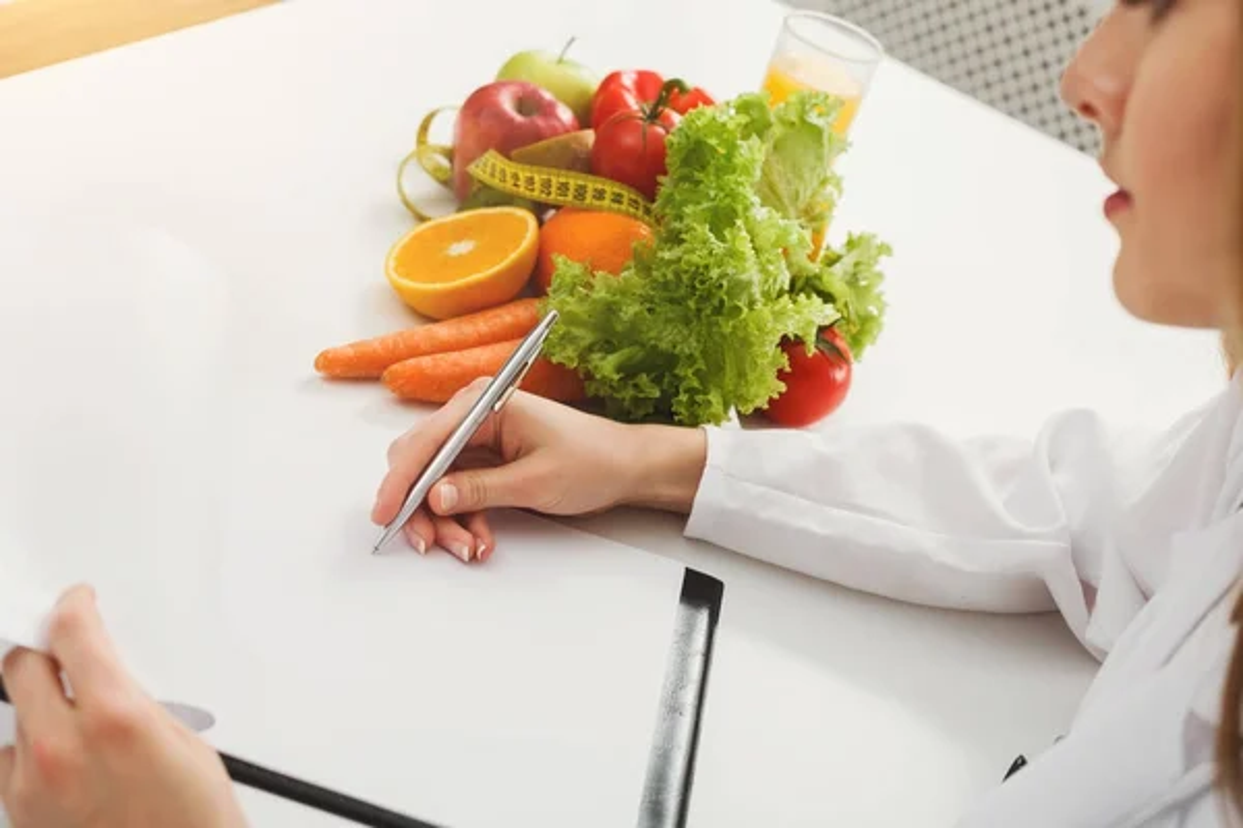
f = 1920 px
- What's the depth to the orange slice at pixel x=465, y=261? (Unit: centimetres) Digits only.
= 97.6
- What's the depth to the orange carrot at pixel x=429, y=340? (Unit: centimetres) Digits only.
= 92.8
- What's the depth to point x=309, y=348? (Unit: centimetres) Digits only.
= 92.1
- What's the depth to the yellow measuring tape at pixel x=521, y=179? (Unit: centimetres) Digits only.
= 100.3
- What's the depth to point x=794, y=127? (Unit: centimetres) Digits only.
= 97.2
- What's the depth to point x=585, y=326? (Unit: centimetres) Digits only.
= 91.0
